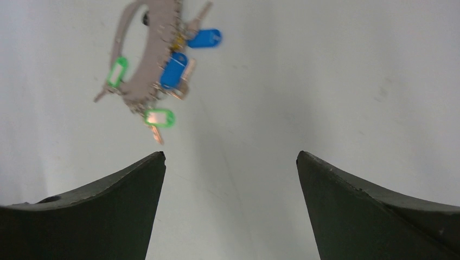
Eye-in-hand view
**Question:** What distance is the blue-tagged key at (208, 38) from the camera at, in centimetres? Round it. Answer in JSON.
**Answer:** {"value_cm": 28}

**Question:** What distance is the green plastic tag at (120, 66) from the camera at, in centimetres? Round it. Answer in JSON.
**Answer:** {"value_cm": 34}

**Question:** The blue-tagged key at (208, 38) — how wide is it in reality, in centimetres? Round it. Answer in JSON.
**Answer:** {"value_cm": 2}

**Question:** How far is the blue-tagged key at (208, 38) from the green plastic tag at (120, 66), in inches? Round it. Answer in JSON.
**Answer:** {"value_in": 6}

